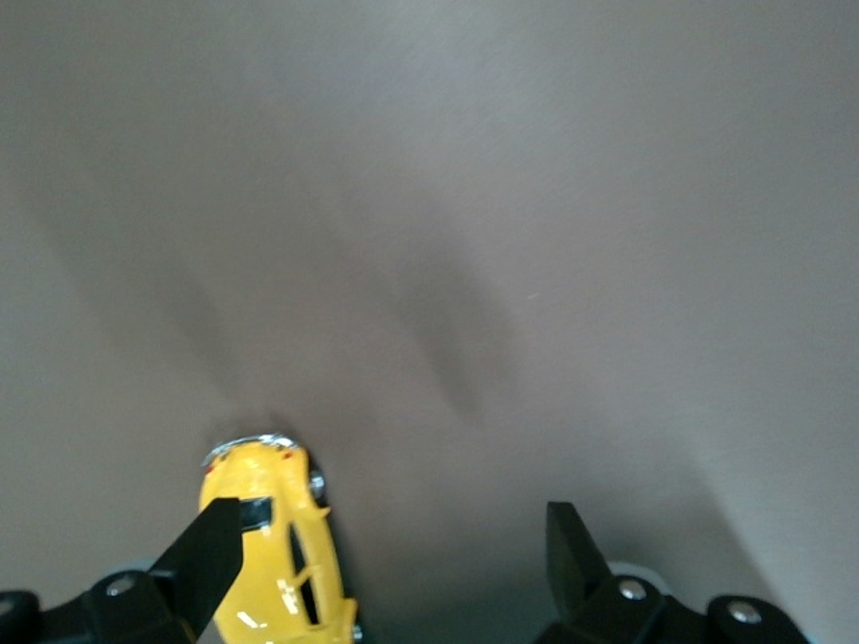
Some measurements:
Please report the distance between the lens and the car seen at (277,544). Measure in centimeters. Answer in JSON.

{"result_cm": 19.0}

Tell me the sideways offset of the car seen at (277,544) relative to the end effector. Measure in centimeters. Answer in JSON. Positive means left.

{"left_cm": 4.6}

